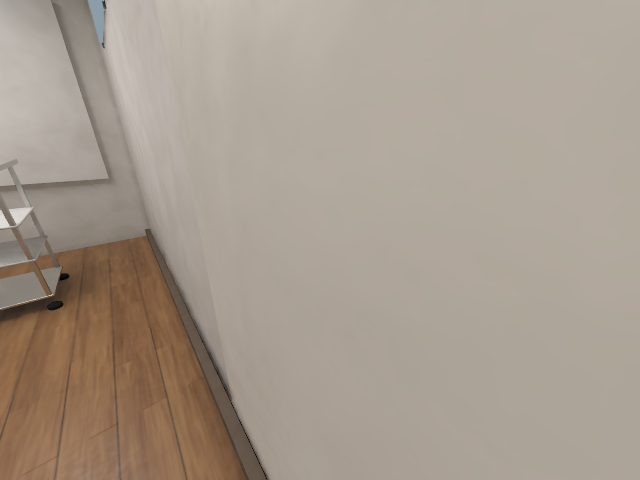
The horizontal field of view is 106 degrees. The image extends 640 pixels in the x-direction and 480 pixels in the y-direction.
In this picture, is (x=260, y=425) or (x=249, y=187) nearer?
(x=249, y=187)

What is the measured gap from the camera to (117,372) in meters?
1.637

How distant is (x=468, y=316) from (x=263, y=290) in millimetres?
195

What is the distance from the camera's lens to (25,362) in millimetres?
1688

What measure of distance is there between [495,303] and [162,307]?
2714mm

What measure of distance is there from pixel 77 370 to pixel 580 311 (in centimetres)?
249.5

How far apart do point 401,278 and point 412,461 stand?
0.354 ft

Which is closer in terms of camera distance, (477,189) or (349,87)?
(477,189)

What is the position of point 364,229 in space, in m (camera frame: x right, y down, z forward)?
(0.022, -0.005, 0.118)

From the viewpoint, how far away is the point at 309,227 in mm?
155

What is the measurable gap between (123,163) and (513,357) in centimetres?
434.5

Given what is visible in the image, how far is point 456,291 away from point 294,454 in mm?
337

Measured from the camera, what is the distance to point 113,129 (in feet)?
10.185

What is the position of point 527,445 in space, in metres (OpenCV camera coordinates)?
(0.072, 0.071, 0.084)

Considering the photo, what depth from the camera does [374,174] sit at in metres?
0.106

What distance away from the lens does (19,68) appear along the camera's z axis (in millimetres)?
2468

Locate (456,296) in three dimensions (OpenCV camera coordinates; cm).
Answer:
(5.1, 2.1, 9.0)

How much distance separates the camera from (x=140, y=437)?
4.255 ft

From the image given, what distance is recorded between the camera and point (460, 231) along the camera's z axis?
0.084 metres

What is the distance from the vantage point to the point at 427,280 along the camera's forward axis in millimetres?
98

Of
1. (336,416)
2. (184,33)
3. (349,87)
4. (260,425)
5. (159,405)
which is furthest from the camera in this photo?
(159,405)

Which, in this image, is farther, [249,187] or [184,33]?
[184,33]

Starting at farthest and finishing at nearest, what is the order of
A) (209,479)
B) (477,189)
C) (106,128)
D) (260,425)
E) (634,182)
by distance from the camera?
(106,128) > (209,479) > (260,425) > (477,189) > (634,182)
